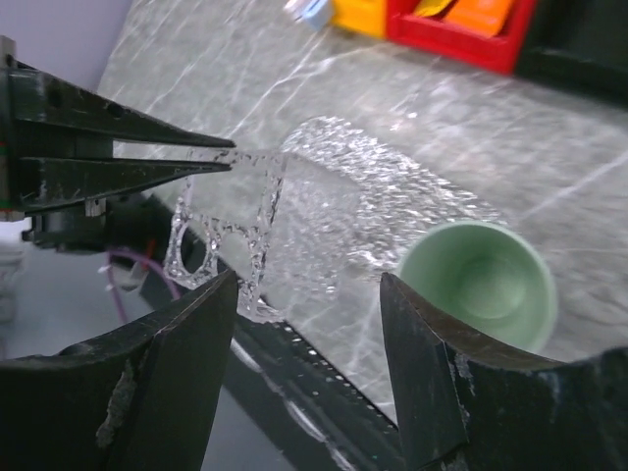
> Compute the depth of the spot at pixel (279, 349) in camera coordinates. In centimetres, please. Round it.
43
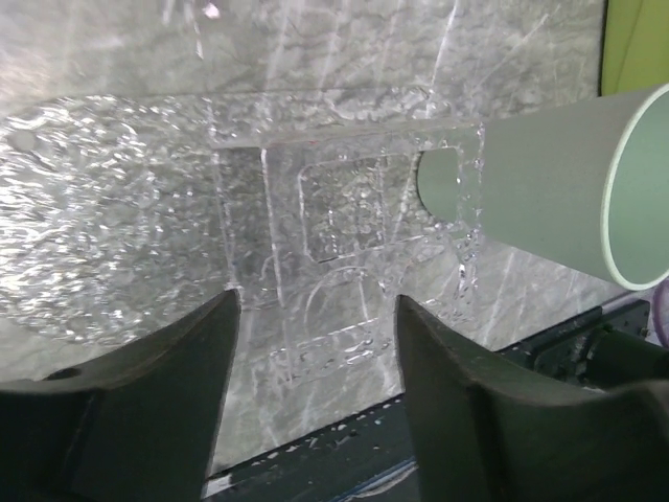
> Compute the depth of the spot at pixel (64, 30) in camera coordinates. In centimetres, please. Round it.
17
